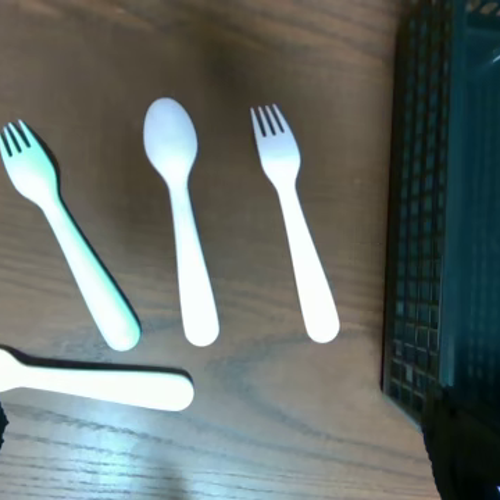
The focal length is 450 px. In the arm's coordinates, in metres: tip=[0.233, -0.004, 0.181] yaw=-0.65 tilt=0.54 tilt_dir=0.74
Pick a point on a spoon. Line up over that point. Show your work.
Spoon: pixel (168, 129)
Spot straight below the gripper: (172, 327)
Error right in the picture ≈ -0.005 m
Error up in the picture ≈ 0.126 m
Picture right, in the arm's axes = (cos(yaw), sin(yaw)) = (cos(-0.65), sin(-0.65)) = (0.796, -0.605)
Picture up, in the arm's axes = (-sin(yaw), cos(yaw)) = (0.605, 0.796)
Move = error right * picture right + error up * picture up = -0.005 * (0.796, -0.605) + 0.126 * (0.605, 0.796) = (0.072, 0.103) m
Goal = tip + move = (0.233, -0.004) + (0.072, 0.103) = (0.305, 0.099) m
Distance to move = sqrt(0.072^2 + 0.103^2) = 0.126 m
Lined up before moving (within 0.02 m)? 0.126 >= 0.02, so no
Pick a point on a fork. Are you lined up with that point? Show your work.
Fork: pixel (277, 143)
Spot straight below the gripper: (172, 327)
Error right in the picture ≈ 0.065 m
Error up in the picture ≈ 0.120 m
Picture right, in the arm's axes = (cos(yaw), sin(yaw)) = (cos(-0.65), sin(-0.65)) = (0.796, -0.605)
Picture up, in the arm's axes = (-sin(yaw), cos(yaw)) = (0.605, 0.796)
Move = error right * picture right + error up * picture up = 0.065 * (0.796, -0.605) + 0.120 * (0.605, 0.796) = (0.124, 0.056) m
Goal = tip + move = (0.233, -0.004) + (0.124, 0.056) = (0.357, 0.052) m
Distance to move = sqrt(0.124^2 + 0.056^2) = 0.136 m
Lined up (within 0.02 m)? 0.136 >= 0.02, so no
